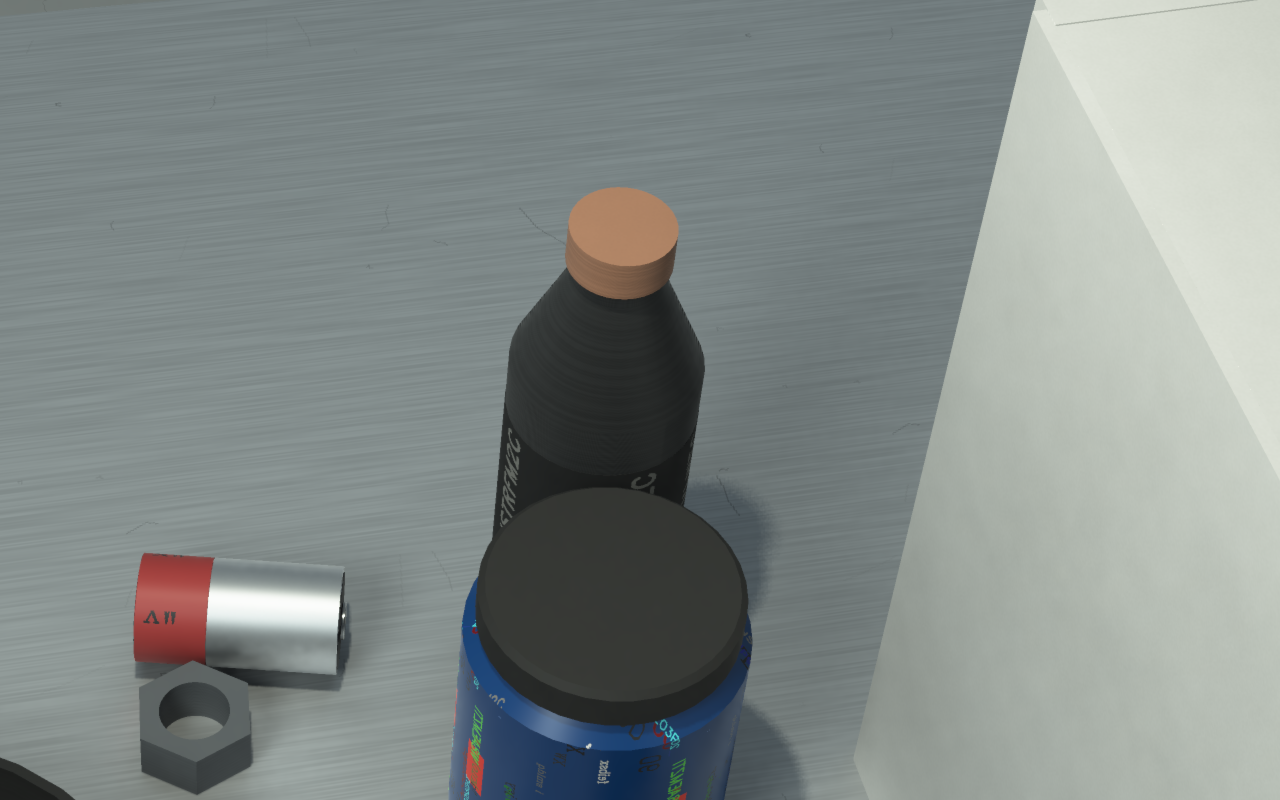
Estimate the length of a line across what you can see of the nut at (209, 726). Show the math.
True size ≈ 3.2 cm
Endpoints: (140, 729), (249, 725)
Apparent size = √((249 - 140)² + (729 - 725)²) = 109 px
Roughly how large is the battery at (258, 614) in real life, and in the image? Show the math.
True size ≈ 6.2 cm
Endpoints: (135, 606), (345, 620)
Apparent size = √((345 - 135)² + (620 - 606)²) = 210 px
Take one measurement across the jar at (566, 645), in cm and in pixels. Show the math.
True size ≈ 8.0 cm
Endpoints: (461, 637), (750, 660)
Apparent size = √((750 - 461)² + (660 - 637)²) = 290 px
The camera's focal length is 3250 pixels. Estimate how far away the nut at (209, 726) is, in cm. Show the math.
Distance from the camera = focal length · true size / apparent size = 3250 · 3.2 / 109 = 95.4 cm
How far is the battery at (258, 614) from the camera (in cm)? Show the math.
Distance from the camera = focal length · true size / apparent size = 3250 · 6.2 / 210 = 96.0 cm
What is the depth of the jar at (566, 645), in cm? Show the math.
Distance from the camera = focal length · true size / apparent size = 3250 · 8.0 / 290 = 89.7 cm
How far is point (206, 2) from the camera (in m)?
1.19
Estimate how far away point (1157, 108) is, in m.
0.74
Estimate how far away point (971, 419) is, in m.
0.84
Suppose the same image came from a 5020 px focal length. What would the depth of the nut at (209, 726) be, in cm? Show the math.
Distance from the camera = focal length · true size / apparent size = 5020 · 3.2 / 109 = 147.4 cm
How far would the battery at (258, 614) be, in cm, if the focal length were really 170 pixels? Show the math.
Distance from the camera = focal length · true size / apparent size = 170 · 6.2 / 210 = 5.0 cm
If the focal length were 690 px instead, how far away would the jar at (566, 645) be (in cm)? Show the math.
Distance from the camera = focal length · true size / apparent size = 690 · 8.0 / 290 = 19.0 cm
